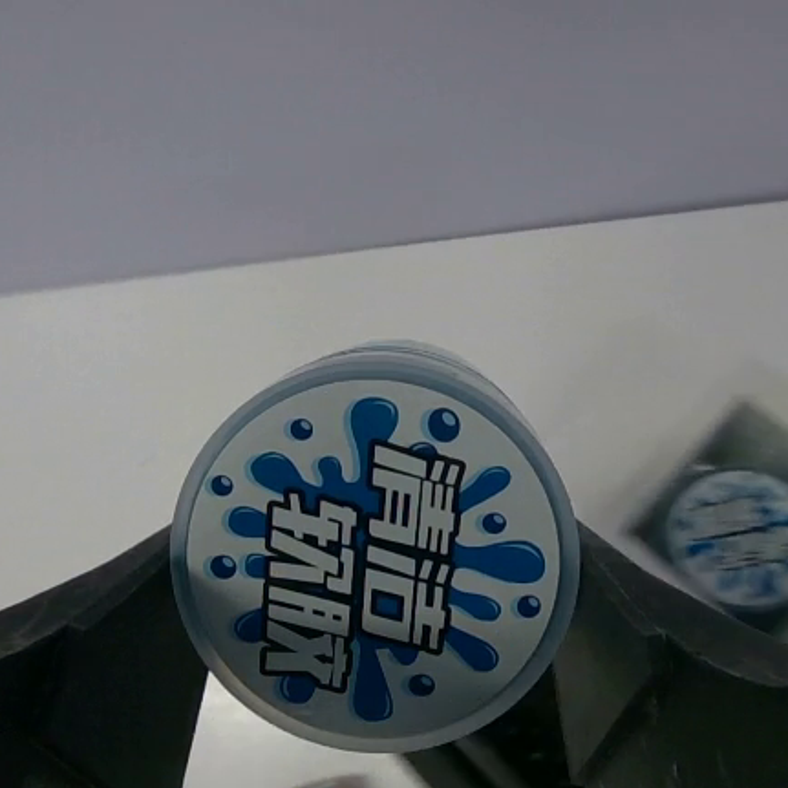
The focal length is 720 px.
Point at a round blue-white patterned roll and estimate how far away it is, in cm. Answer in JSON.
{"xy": [375, 543], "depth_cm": 10.5}
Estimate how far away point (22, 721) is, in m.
0.071
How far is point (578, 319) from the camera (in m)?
0.454
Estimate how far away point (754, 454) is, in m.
0.280
